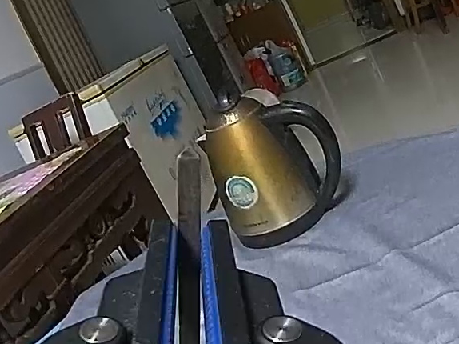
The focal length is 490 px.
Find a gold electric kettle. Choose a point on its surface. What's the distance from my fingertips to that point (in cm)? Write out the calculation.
Where the fingertips would meet: at (186, 241), depth: about 12.9 cm
Gold electric kettle: at (274, 196), depth: about 70.8 cm
Ahead = object depth - fingertip depth = 70.8 - 12.9 = 57.9 cm
Right of the fingertips: about 13.5 cm
Down from the fingertips: about 9.7 cm
Total distance = sqrt(ahead^2 + right^2 + down^2) = sqrt(57.9^2 + 13.5^2 + 9.7^2) = 60.2 cm
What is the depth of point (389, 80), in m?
3.239
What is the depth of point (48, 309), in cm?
82.0
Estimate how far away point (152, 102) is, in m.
2.480
